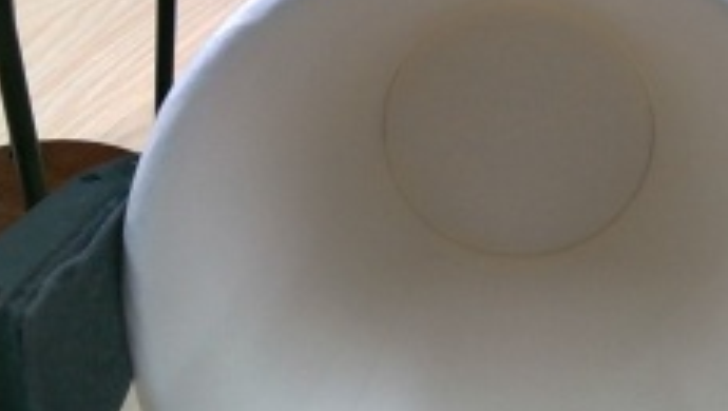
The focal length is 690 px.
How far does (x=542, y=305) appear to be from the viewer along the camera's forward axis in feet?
0.359

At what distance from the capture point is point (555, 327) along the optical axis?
10.5 centimetres

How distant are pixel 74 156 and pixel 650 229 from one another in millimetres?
255

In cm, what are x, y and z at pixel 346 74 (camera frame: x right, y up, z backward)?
(-0.2, 1.8, -9.2)

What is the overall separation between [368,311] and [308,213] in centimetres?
1.8

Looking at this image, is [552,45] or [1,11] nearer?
[552,45]

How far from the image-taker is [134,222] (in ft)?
0.243

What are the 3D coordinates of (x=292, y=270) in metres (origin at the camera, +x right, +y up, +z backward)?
(-0.009, -0.009, -0.094)

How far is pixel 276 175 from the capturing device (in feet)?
0.294

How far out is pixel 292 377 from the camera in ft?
0.300

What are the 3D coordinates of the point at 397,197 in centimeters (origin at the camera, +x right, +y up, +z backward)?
(0.6, 0.2, -11.9)

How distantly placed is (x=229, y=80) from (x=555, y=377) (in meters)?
0.062

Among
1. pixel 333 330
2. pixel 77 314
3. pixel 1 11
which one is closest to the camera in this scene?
pixel 77 314

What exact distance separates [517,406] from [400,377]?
17 millimetres

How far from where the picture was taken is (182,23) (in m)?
0.451

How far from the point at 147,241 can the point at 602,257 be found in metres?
0.071

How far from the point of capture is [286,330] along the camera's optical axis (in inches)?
3.64

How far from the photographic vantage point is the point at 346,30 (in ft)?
0.260

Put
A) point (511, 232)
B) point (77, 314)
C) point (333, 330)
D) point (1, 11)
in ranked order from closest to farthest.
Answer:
point (77, 314) < point (333, 330) < point (511, 232) < point (1, 11)

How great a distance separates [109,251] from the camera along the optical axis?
0.243 ft

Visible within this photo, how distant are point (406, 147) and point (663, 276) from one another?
0.045 metres

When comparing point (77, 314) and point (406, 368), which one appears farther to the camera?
point (406, 368)

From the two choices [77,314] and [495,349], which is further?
[495,349]
